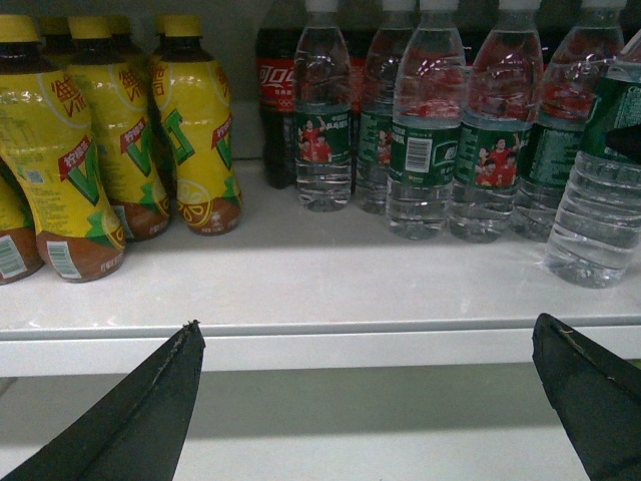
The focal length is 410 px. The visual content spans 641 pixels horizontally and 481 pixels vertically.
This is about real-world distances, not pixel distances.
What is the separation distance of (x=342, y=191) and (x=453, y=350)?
22.8 cm

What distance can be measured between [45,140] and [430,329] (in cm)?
31.3

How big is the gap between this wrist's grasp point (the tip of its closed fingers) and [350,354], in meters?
0.214

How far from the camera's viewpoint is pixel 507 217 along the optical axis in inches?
15.77

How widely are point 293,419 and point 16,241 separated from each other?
1.193ft

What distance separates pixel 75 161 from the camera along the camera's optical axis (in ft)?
1.001

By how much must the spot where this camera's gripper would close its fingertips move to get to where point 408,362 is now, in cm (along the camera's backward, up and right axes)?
(-21.1, -6.2, 5.3)

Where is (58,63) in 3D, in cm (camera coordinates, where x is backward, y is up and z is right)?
(-33.5, 15.8, -22.5)

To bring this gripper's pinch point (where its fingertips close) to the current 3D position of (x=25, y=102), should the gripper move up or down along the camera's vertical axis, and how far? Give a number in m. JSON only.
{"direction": "up", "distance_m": 0.124}

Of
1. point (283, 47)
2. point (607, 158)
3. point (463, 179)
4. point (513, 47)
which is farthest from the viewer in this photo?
point (283, 47)

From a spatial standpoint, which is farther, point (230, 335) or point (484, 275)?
point (484, 275)

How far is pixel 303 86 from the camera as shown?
40.4 cm

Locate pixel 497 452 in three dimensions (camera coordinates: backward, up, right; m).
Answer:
(-0.481, -0.240, 0.202)

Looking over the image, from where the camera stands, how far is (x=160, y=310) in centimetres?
32.2

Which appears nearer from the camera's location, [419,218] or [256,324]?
[256,324]

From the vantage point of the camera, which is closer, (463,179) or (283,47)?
(463,179)

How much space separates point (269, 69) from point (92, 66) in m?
0.180

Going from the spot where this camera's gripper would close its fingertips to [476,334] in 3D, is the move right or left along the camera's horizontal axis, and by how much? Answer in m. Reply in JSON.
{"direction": "right", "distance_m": 0.103}

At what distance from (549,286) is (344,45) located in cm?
29.8

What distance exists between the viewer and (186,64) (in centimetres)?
33.9

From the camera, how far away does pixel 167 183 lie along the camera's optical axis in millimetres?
446

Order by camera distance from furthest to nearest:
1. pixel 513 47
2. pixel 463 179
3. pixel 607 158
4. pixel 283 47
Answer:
pixel 283 47 → pixel 463 179 → pixel 513 47 → pixel 607 158

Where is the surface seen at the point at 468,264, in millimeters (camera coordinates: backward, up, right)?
(-378, -11, 131)

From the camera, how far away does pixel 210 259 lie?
1.270 feet

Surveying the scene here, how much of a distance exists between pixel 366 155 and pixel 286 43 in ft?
0.484

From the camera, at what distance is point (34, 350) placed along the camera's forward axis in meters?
0.297

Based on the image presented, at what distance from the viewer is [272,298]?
13.24 inches
